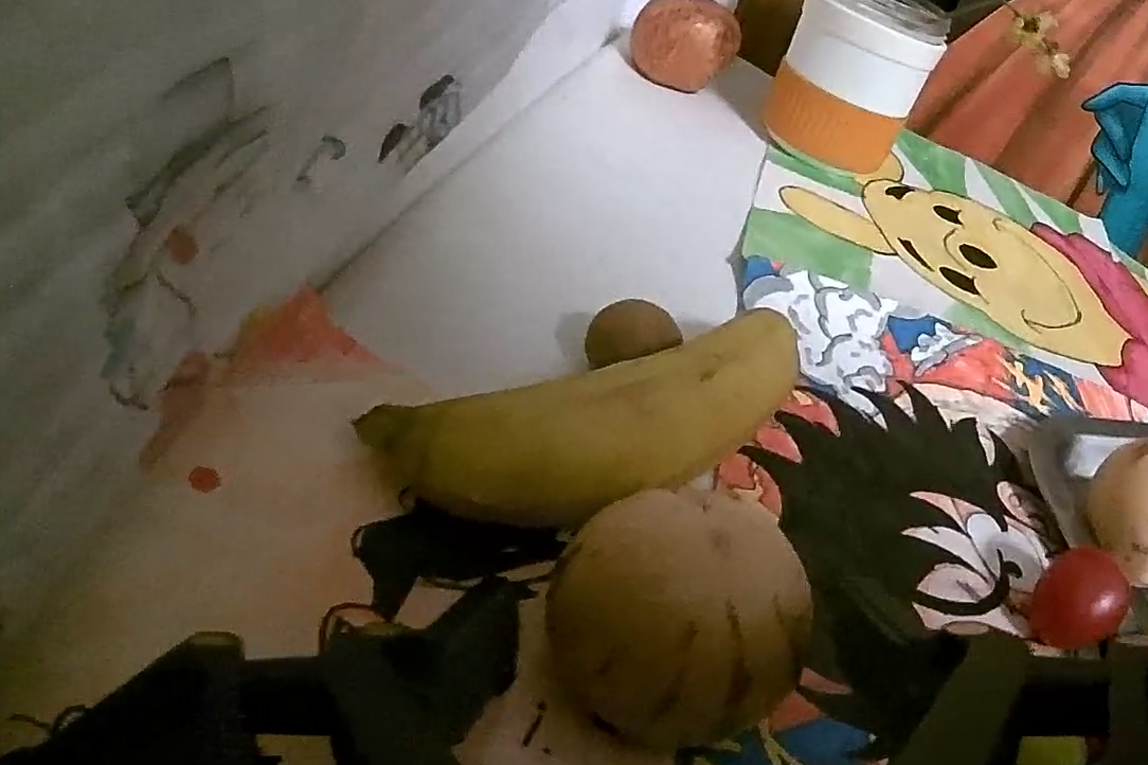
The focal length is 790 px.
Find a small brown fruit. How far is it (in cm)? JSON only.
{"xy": [633, 332], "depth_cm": 22.1}
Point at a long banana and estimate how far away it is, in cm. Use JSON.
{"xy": [586, 432], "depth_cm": 17.6}
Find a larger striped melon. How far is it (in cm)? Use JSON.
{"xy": [681, 618], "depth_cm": 12.5}
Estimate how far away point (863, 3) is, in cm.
36.8
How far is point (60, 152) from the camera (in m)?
0.067
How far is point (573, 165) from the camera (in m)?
0.329
